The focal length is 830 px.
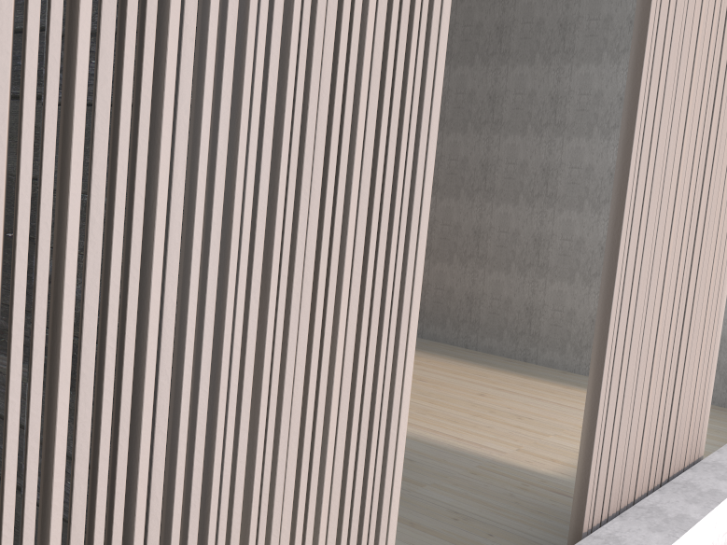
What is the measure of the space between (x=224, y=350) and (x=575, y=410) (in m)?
3.90

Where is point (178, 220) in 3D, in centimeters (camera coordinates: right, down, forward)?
(-23, -7, 104)

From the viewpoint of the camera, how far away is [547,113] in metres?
5.83

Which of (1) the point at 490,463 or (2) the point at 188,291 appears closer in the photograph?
(2) the point at 188,291

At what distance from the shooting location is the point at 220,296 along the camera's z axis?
3.77 ft

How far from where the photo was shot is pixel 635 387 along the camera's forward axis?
2.45m

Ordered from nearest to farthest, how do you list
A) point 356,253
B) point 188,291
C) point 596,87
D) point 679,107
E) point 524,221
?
point 188,291 < point 356,253 < point 679,107 < point 596,87 < point 524,221

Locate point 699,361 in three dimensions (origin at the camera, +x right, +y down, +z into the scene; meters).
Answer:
(1.20, 0.32, 2.95)

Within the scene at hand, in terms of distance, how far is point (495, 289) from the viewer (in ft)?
20.1

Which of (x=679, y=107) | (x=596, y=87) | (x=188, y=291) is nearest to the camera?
(x=188, y=291)

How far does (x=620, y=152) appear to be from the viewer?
2.24 meters

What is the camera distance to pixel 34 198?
207 centimetres

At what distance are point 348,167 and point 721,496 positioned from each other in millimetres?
2021

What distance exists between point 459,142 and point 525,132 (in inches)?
22.0

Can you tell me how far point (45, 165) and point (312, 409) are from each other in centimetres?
58

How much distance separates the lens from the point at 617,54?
5508mm

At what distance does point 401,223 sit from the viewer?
56.1 inches

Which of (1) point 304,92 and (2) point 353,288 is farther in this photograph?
(2) point 353,288

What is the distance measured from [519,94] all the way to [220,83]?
516 centimetres

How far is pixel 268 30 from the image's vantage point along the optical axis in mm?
1150

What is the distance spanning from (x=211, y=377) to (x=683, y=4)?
1.83 m

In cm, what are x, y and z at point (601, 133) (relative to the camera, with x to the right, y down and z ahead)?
(161, -94, 559)
